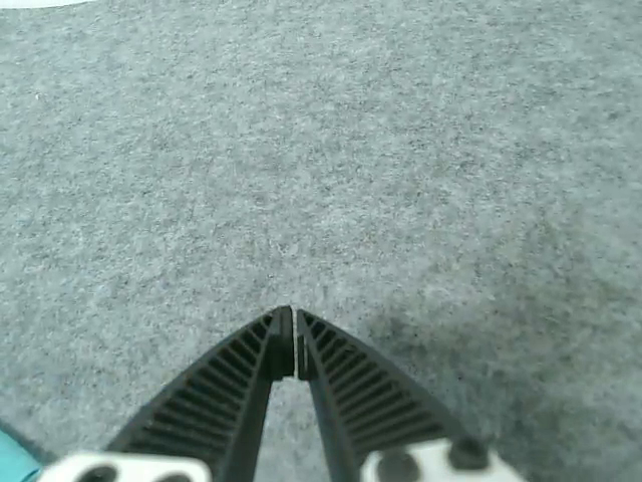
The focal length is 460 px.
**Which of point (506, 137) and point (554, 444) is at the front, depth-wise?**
Point (554, 444)

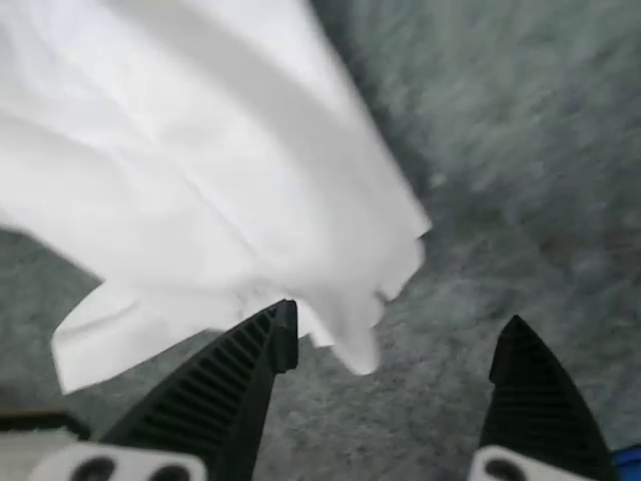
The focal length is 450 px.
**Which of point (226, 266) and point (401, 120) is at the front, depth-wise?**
Point (401, 120)

